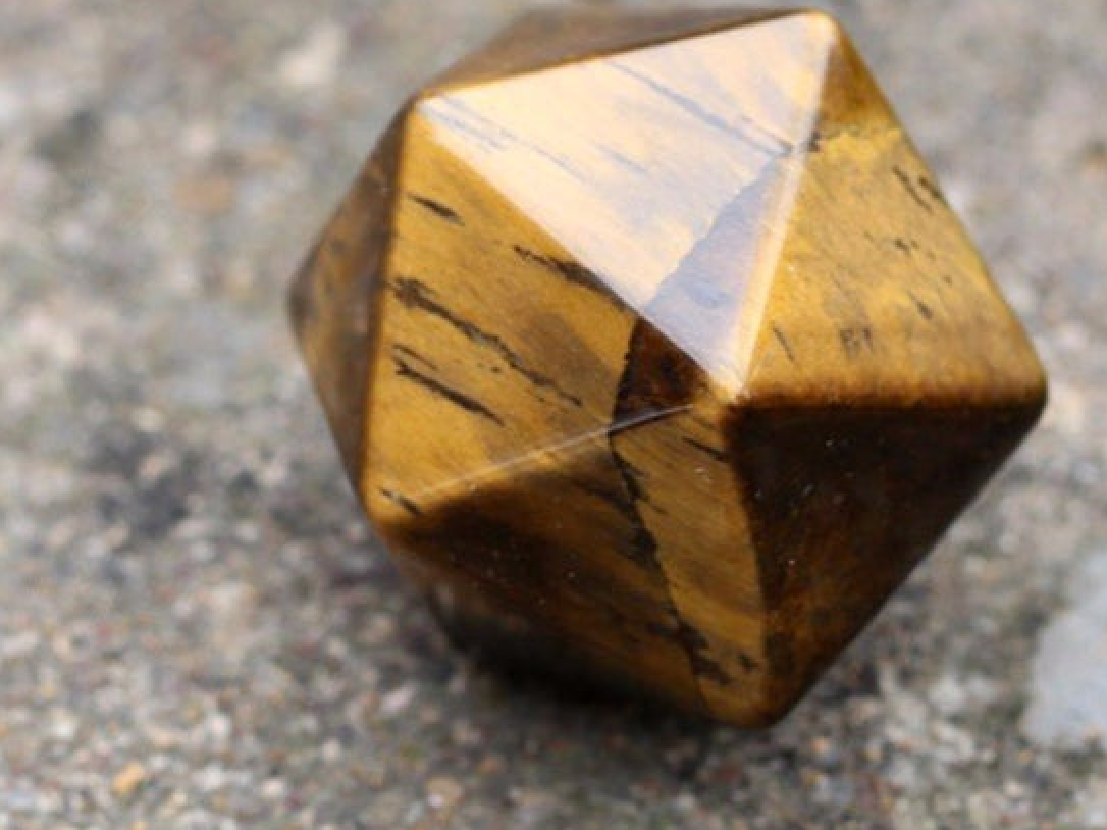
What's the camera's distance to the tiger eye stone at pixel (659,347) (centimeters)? 10.2
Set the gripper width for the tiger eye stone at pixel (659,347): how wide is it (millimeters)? 18
